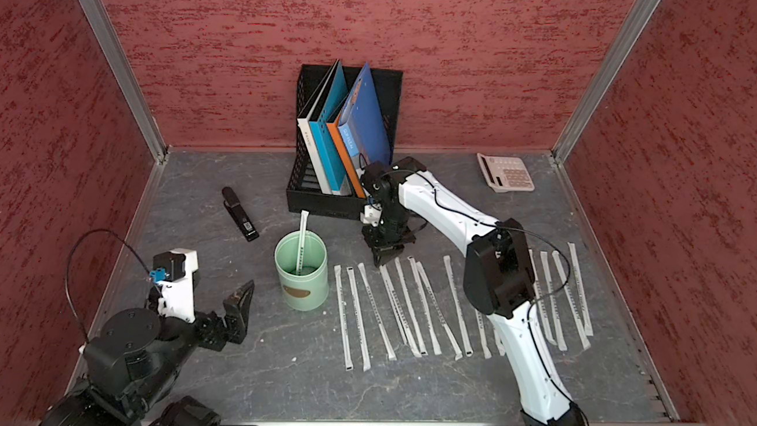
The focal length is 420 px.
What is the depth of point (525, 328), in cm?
63.5
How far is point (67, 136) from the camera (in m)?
0.858
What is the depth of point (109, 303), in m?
0.982
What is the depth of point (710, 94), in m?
0.769
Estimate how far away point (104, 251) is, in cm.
100.2
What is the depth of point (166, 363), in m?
0.506
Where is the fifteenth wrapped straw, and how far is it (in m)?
(339, 276), 0.975 m
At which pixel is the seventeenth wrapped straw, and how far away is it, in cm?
(305, 215), 85.4 cm
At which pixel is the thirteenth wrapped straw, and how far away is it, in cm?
(386, 335), 88.9 cm
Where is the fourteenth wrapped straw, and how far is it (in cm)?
(357, 313), 91.8 cm
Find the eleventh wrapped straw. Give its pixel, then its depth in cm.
(544, 258), 100.7 cm
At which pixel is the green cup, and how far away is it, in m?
(304, 291), 0.855 m
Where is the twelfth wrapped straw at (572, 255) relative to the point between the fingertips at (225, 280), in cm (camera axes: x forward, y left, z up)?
36.7, -73.6, -1.8
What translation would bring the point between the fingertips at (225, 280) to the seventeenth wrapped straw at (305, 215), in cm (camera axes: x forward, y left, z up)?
20.8, -10.5, 8.8
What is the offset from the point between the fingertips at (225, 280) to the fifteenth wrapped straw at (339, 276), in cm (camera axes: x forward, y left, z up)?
32.9, -17.3, -6.2
